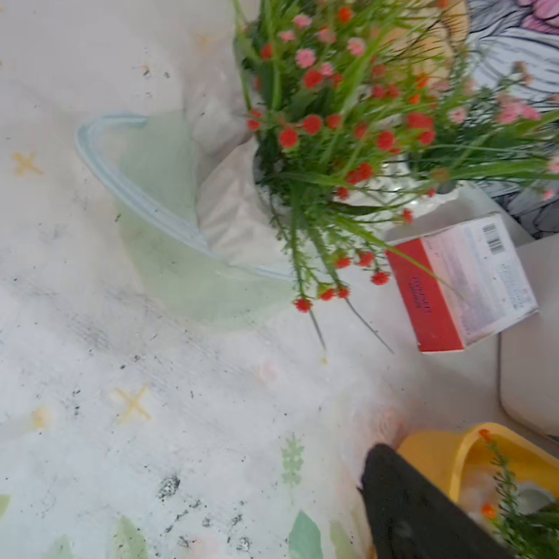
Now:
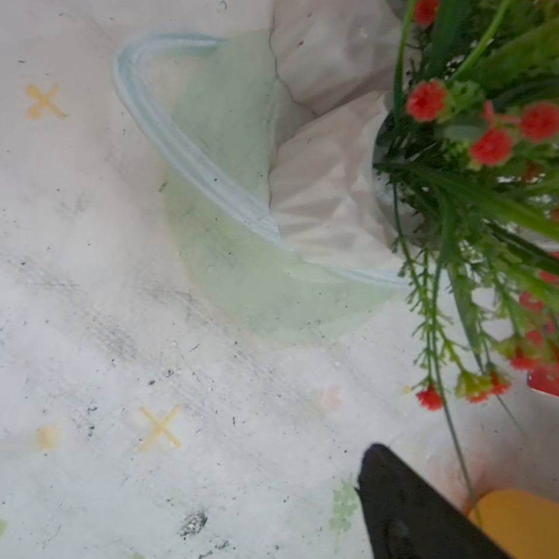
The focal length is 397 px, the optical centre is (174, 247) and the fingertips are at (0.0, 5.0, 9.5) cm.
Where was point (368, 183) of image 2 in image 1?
[252, 188]
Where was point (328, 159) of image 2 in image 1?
[227, 181]
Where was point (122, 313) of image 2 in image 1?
[94, 313]
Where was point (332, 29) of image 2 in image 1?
[220, 101]
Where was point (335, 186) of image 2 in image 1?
[234, 196]
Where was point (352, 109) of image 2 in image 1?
[237, 147]
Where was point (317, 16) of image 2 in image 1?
[209, 95]
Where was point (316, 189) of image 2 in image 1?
[224, 202]
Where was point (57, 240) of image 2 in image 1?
[40, 261]
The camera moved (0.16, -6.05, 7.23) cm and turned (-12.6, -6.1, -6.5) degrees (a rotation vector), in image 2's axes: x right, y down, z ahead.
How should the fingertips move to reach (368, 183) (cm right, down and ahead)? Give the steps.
Same point in image 1: (252, 188)
Lens distortion: small
With the camera's turn undone = (252, 188) rotated by (12.6, 6.1, 6.5) degrees = (315, 104)
Parallax in y = 104 − 183 = -79 px
Pixels from centre = 104 − 247 = -143 px
Depth = (focal length × move down − pixels from centre × move ahead) / parallax = (397 × (-6.05) − (-143) × 7.23) / (-79) = (-2401.85 − (-1033.89)) / (-79) = -1367.96 / (-79) = 17.3 cm
Right of the camera ≈ 8.5 cm
Down from the camera ≈ -2.6 cm
Offset = (right, down, depth) − fingertips = (8.5, -2.6, 17.3) − (0.0, 5.0, 9.5) = (8.5, -7.6, 7.8) cm
If I closed now, would that point be between the fingertips? no
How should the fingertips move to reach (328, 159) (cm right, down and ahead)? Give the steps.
Same point in image 1: (227, 181)
Lens distortion: small
With the camera's turn undone = (227, 181) rotated by (12.6, 6.1, 6.5) degrees = (289, 94)
Parallax in y = 94 − 159 = -65 px
Pixels from centre = 94 − 247 = -153 px
Depth = (focal length × move down − pixels from centre × move ahead) / parallax = (397 × (-6.05) − (-153) × 7.23) / (-65) = (-2401.85 − (-1106.19)) / (-65) = -1295.66 / (-65) = 19.9 cm
Right of the camera ≈ 7.7 cm
Down from the camera ≈ -4.1 cm
Offset = (right, down, depth) − fingertips = (7.7, -4.1, 19.9) − (0.0, 5.0, 9.5) = (7.7, -9.1, 10.4) cm
If I closed now, would that point be between the fingertips? no
